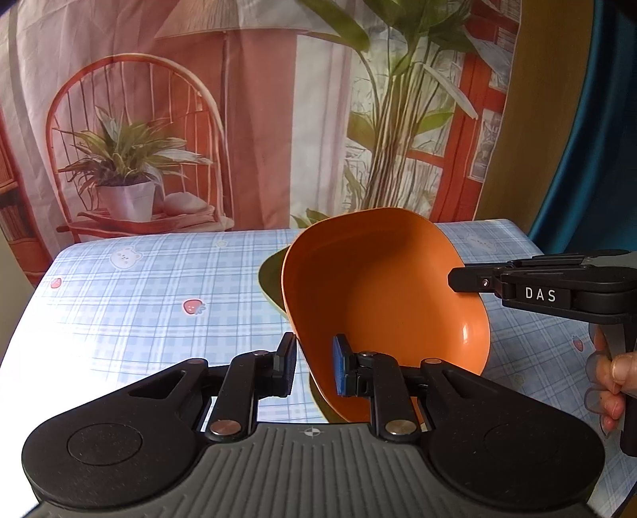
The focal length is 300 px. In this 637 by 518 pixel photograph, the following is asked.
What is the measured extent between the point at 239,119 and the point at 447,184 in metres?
0.370

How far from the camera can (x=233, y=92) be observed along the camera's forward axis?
37.7 centimetres

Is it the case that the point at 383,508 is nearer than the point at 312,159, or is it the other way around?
the point at 383,508

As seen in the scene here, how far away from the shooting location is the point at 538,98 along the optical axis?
377 millimetres

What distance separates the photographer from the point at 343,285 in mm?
210

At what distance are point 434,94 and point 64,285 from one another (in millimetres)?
642

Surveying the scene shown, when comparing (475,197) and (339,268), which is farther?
(475,197)

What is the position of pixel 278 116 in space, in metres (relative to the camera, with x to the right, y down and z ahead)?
(-0.056, -0.229, 0.412)

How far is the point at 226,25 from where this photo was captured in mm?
307

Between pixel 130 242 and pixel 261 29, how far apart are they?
0.385 metres

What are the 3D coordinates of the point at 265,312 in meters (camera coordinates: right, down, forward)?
(-0.055, 0.049, 0.331)

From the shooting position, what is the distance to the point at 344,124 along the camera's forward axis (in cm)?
42.8

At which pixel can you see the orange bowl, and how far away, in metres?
(382, 303), 0.209 metres

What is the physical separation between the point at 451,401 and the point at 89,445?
8.8 cm

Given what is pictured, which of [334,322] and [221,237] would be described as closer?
[334,322]

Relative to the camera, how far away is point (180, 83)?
35.4 centimetres

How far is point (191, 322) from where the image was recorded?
1.026 feet

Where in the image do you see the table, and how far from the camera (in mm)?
[139,319], 308 mm

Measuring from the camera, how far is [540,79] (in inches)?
13.83
